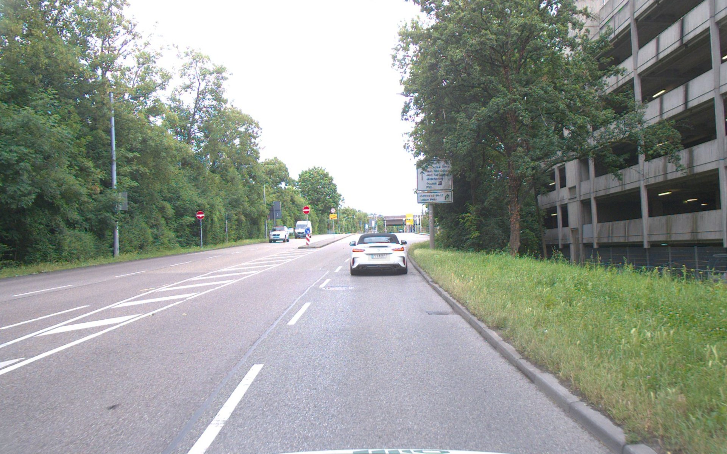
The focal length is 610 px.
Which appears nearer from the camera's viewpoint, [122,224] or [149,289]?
[149,289]

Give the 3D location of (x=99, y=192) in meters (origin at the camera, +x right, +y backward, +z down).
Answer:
(-13.85, -31.31, -1.49)

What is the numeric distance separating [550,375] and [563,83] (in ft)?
68.4

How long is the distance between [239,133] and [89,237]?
3913 cm

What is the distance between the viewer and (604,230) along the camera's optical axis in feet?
127

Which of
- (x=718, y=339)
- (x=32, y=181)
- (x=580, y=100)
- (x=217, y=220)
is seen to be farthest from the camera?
(x=217, y=220)

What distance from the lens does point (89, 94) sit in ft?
99.1

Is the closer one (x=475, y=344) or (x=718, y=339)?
(x=718, y=339)

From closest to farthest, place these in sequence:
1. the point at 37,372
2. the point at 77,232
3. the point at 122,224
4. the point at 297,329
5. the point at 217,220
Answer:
1. the point at 37,372
2. the point at 297,329
3. the point at 77,232
4. the point at 122,224
5. the point at 217,220

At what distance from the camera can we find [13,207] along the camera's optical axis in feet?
77.3

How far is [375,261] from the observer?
61.4ft

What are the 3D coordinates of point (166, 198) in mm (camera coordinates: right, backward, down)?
(-14783, -44488, -1757)

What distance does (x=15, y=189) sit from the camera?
2142 cm

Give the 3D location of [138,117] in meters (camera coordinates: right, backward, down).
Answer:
(-13.51, -35.72, -5.90)

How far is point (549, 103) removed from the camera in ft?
76.9

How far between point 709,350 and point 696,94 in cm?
2575

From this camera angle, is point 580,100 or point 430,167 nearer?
point 580,100

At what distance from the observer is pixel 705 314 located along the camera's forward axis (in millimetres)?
7333

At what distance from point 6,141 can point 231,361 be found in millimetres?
18881

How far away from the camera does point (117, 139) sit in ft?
121

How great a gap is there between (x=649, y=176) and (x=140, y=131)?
29.3 metres

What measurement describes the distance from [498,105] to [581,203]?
23.3 m

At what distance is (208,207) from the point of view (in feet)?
158
